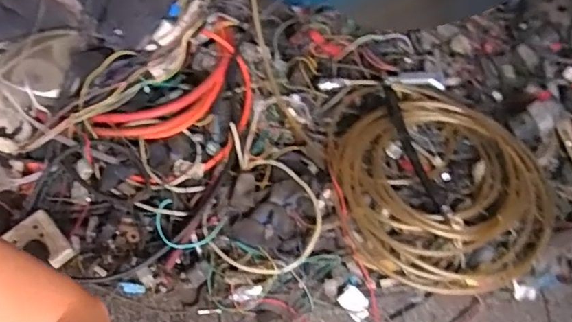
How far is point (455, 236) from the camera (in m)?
0.840
